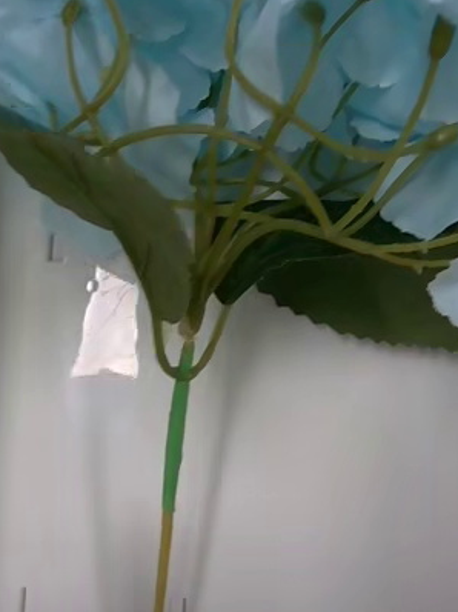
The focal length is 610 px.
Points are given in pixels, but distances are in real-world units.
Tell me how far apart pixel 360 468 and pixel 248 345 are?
0.050 meters

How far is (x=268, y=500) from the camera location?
0.180 metres

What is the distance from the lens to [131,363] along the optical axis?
18.4cm

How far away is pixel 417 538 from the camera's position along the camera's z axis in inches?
6.99

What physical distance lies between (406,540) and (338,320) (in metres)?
0.068

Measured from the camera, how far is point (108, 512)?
181mm

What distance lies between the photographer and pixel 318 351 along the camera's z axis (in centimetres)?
18.3

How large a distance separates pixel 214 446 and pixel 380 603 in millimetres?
67

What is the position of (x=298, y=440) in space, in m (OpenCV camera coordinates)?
(0.021, 0.041, 0.181)

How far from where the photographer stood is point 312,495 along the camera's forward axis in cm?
18.0

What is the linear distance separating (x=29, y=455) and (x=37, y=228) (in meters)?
0.072

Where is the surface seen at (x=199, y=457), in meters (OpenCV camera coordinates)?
(-0.009, 0.046, 0.181)

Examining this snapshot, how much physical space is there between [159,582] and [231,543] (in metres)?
0.025

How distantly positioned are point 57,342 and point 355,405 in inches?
3.67

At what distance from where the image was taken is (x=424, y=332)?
18.1 centimetres

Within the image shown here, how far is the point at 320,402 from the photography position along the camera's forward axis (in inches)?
7.17

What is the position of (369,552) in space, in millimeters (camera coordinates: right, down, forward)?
(42, 74, 178)

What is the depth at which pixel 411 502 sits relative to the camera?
179mm
